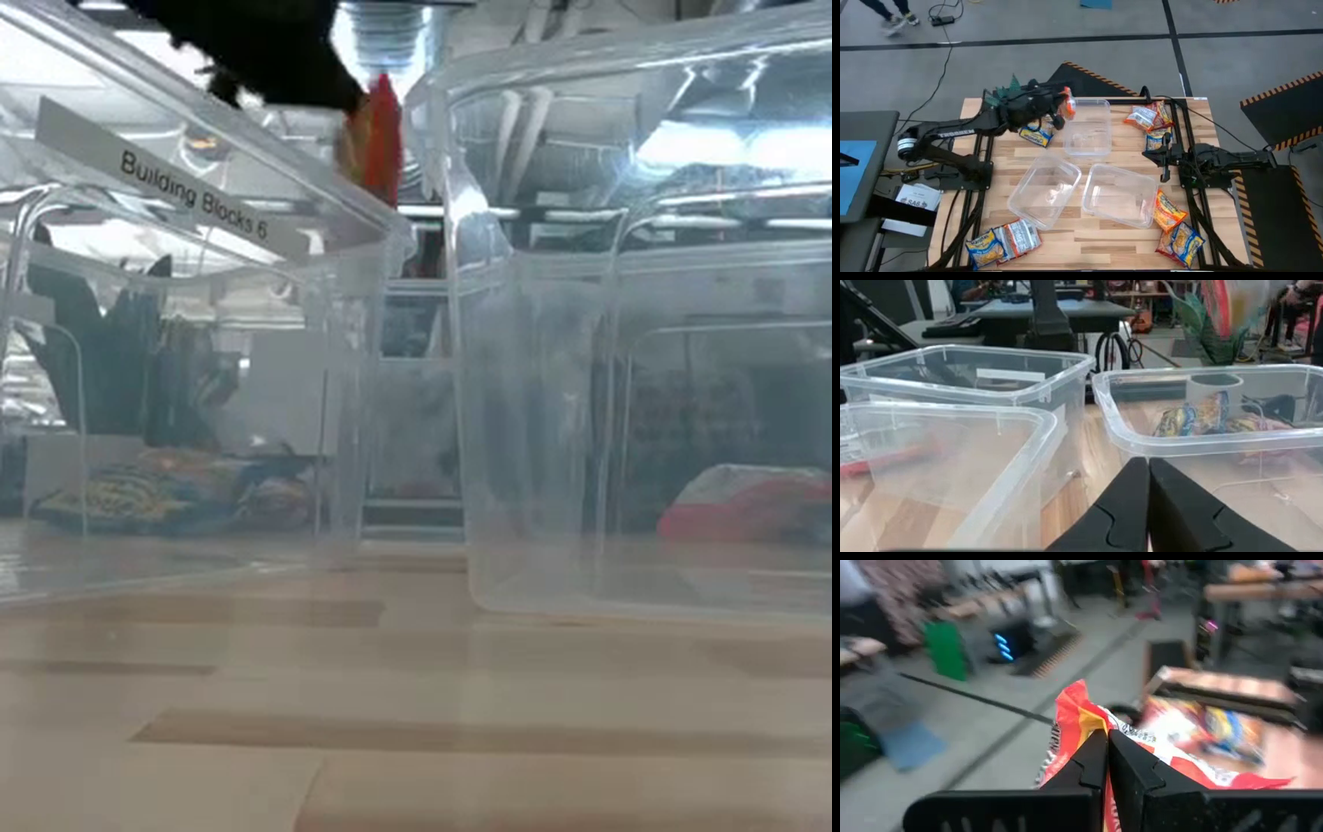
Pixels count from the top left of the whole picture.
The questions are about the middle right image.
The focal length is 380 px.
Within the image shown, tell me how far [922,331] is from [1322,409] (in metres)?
1.080

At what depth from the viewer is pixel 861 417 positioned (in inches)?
15.16

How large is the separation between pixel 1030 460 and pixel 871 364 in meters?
0.331

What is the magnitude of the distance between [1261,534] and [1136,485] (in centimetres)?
2.9

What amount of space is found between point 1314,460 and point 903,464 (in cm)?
37.1

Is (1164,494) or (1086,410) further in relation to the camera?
(1086,410)

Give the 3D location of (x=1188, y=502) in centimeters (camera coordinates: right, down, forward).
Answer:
(2.1, 1.7, 7.5)

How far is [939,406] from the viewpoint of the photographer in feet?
1.076

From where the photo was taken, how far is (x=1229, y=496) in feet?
0.851

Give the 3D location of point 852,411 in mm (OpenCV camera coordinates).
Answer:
(-214, -4, 374)

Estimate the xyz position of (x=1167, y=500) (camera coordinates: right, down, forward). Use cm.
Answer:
(1.8, 1.7, 7.8)

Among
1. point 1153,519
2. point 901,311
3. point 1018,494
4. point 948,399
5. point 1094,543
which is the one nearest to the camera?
point 1094,543

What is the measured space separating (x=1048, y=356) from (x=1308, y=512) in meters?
0.325

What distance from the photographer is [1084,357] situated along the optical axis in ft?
1.490

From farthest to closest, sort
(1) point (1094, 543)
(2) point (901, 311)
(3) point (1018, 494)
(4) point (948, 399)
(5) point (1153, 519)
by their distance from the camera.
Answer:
(2) point (901, 311), (4) point (948, 399), (3) point (1018, 494), (5) point (1153, 519), (1) point (1094, 543)

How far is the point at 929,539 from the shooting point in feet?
1.230

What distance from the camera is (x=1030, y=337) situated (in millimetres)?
715

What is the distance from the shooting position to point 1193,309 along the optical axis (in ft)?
1.918

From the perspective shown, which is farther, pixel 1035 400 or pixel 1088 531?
pixel 1035 400

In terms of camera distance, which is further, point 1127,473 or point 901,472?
point 901,472

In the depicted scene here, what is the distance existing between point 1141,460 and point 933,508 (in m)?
0.373

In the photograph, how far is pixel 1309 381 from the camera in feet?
1.313

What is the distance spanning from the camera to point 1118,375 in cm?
38.4
